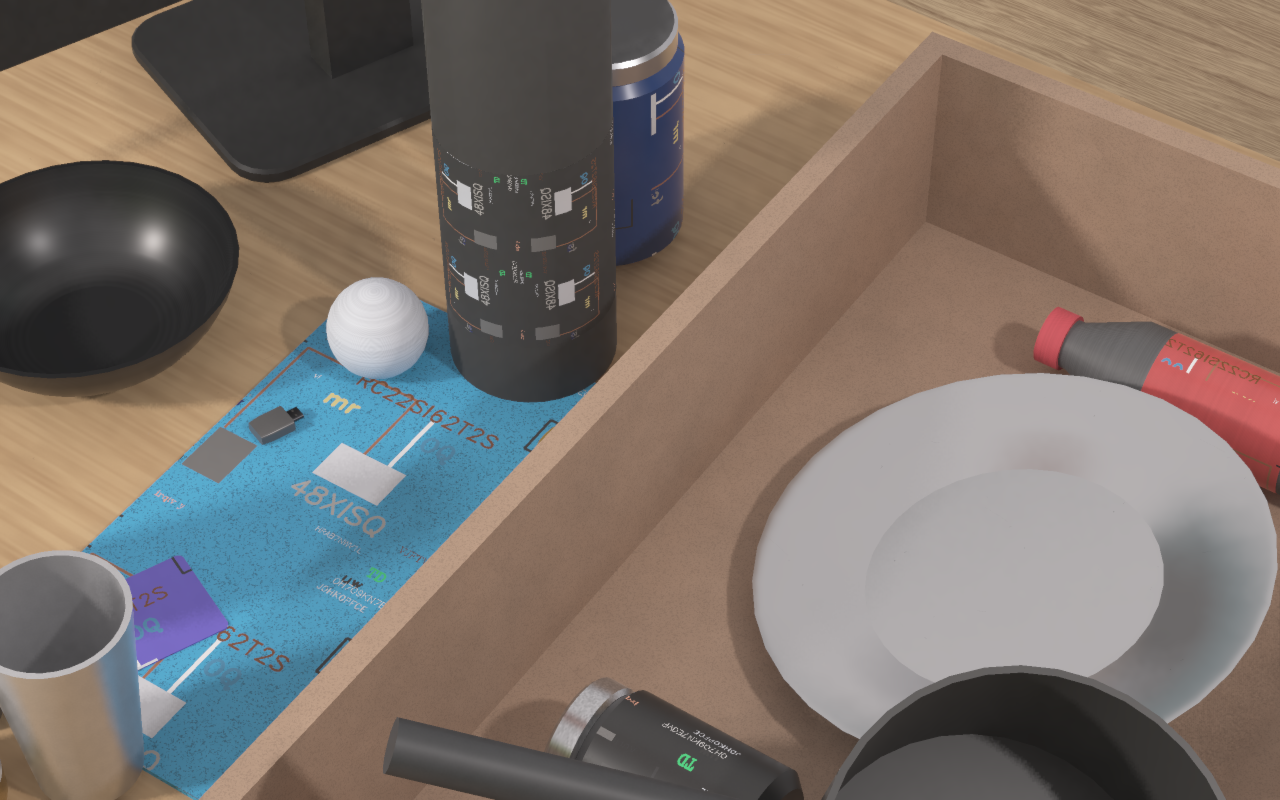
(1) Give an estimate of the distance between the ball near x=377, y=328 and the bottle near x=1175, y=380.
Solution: 40 cm
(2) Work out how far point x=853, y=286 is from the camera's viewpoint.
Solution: 136 cm
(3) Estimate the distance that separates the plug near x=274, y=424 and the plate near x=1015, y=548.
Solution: 38 cm
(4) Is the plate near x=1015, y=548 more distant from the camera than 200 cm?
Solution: no
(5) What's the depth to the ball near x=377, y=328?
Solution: 130 cm
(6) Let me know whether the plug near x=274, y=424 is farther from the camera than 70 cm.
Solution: yes
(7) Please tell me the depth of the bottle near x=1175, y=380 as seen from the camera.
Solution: 126 cm
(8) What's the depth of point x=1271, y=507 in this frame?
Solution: 127 cm
